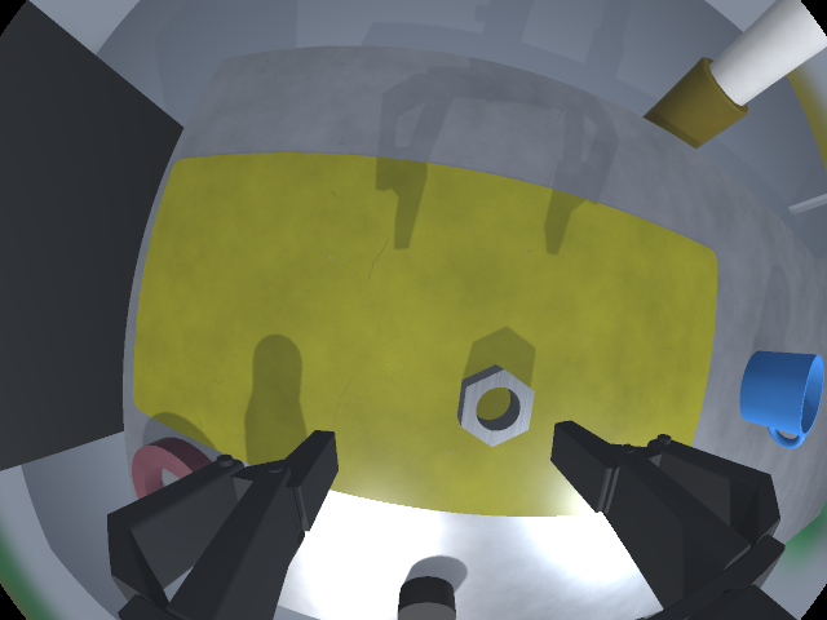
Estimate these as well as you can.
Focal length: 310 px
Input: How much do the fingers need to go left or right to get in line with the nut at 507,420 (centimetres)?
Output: 4cm right
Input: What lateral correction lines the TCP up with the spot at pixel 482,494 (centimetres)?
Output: 3cm right
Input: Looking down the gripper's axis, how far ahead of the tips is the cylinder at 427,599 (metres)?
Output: 0.05m
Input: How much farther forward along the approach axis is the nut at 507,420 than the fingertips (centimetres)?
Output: 7cm
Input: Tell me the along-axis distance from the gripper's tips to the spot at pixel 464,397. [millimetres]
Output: 62mm
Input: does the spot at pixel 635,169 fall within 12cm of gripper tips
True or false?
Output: False
